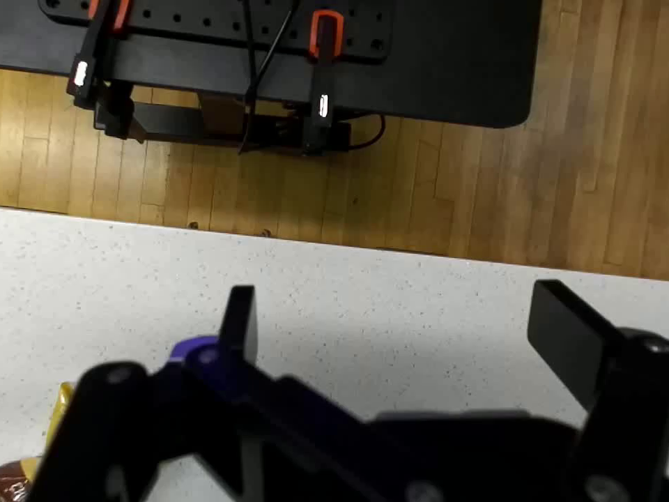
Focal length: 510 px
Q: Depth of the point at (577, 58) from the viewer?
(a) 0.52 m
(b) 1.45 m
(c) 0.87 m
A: (b) 1.45 m
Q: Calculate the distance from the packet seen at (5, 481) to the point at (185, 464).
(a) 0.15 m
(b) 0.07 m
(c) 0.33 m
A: (a) 0.15 m
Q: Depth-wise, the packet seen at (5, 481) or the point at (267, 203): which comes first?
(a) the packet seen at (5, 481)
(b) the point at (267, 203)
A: (a) the packet seen at (5, 481)
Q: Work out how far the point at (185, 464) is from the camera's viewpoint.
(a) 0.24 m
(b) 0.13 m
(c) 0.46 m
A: (c) 0.46 m
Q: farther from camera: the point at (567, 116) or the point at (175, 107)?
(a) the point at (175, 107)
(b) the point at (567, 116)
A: (b) the point at (567, 116)
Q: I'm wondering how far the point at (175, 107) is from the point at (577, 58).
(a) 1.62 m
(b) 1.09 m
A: (b) 1.09 m
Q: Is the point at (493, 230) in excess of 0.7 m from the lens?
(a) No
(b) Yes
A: (b) Yes
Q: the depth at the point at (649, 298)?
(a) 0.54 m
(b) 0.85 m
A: (a) 0.54 m
